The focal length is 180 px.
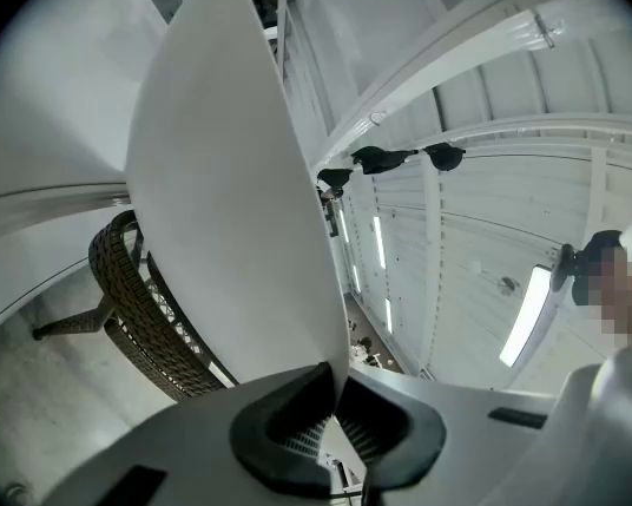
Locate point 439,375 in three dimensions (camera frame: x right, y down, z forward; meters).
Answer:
(2.138, 2.104, 2.272)

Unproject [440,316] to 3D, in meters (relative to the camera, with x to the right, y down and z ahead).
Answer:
(1.806, 0.900, 2.149)

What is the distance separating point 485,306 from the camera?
5.252 feet

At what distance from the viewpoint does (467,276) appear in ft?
5.673

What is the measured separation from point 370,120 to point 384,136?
1528 millimetres

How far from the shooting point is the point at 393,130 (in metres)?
1.755

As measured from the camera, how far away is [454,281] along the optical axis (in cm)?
188.4

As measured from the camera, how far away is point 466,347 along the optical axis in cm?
185.7

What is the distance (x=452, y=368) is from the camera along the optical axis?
6.781 feet

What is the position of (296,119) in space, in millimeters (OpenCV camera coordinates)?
(-128, -830, 989)

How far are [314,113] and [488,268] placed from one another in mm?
2265

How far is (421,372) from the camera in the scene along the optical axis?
2671 millimetres

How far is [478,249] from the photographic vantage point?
1.584m

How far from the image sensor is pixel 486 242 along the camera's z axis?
1.502 meters
